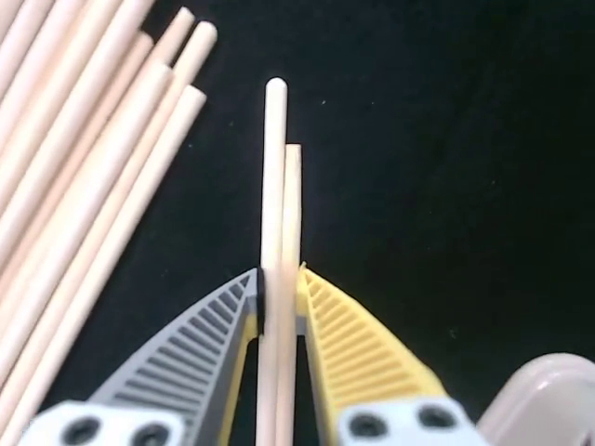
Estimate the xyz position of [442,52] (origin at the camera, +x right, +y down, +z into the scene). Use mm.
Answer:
(50, -53, 137)

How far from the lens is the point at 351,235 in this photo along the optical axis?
0.486 ft

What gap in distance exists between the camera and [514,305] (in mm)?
151

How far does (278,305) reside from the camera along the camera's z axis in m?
0.136

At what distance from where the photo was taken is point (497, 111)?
14.0 centimetres

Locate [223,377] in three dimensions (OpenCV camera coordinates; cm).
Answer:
(-1.4, 3.5, 9.4)

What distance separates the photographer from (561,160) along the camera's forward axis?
0.142 m

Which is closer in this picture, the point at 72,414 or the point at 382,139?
the point at 72,414

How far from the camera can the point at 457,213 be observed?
0.479 ft

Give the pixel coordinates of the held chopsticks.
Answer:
(280, 186)

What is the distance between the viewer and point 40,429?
70 millimetres

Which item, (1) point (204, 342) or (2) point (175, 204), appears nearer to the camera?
(1) point (204, 342)

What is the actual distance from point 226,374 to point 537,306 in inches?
4.61

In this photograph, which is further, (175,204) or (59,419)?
(175,204)

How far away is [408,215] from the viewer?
5.75 inches

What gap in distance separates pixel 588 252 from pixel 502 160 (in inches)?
1.81

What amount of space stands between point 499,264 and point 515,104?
0.054 m

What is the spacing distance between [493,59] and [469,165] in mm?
35
